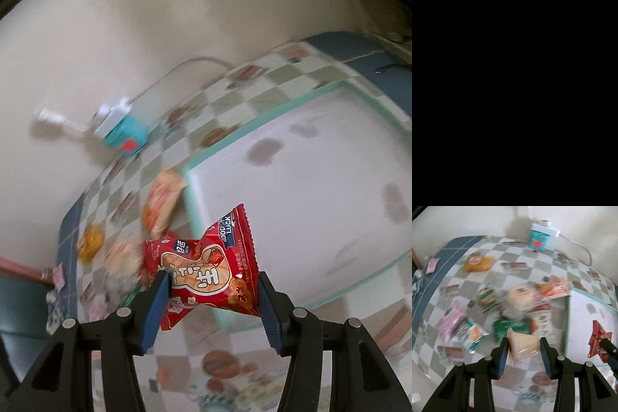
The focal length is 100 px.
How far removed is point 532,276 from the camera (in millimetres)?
304

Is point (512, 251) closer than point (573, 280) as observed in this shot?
No

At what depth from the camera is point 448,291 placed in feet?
0.885

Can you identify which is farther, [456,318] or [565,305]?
[565,305]

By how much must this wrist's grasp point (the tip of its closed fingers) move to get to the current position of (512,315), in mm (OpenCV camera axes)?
(-16, -29, 94)

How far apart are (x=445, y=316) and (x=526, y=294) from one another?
20.3cm

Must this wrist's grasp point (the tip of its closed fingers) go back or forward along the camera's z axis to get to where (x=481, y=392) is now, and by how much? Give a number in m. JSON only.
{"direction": "back", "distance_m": 0.087}

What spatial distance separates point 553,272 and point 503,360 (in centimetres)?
33.7

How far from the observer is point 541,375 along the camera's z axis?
0.617ft

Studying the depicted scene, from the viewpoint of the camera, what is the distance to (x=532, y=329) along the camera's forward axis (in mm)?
216

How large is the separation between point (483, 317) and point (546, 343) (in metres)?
0.185

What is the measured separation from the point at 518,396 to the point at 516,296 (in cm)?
23.2

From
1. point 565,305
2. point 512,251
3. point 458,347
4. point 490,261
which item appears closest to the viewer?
point 458,347

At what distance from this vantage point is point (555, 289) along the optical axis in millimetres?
240

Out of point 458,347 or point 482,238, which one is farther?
point 482,238

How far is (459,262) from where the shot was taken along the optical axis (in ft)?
1.074

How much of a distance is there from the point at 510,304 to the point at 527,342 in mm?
98

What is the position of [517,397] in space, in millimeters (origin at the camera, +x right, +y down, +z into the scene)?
(0, 208, 161)

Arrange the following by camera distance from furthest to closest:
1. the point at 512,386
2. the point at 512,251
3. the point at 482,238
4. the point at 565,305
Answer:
the point at 482,238 → the point at 512,251 → the point at 565,305 → the point at 512,386

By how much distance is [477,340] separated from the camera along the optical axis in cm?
19.5

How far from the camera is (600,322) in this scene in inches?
9.76

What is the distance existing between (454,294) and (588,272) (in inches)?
22.17

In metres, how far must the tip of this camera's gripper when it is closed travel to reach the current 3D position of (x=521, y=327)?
0.070

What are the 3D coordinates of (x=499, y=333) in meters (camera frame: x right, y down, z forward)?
(-0.032, 0.051, 0.199)

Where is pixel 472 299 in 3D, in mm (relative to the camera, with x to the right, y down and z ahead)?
(-122, -28, 261)

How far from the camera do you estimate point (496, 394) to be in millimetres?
161

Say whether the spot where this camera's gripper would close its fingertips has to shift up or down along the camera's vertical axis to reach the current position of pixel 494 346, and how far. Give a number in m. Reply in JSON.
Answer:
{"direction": "down", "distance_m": 0.045}
